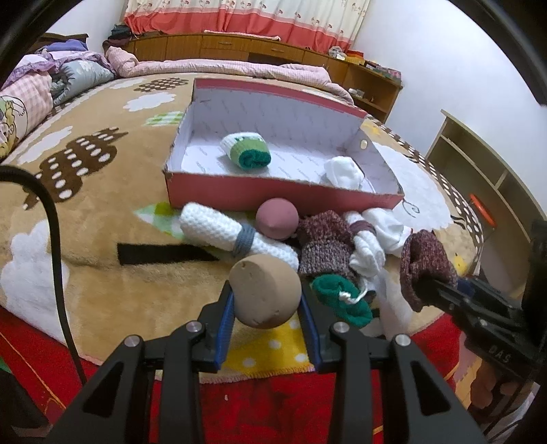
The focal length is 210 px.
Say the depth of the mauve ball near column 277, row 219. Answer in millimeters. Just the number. 169
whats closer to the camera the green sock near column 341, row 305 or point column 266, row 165 green sock near column 341, row 305
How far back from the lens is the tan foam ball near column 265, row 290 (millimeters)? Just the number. 92
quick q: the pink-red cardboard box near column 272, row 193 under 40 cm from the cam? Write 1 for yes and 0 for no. 1
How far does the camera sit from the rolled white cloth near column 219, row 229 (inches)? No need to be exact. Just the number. 6
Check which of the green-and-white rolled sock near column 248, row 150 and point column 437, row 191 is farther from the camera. point column 437, row 191
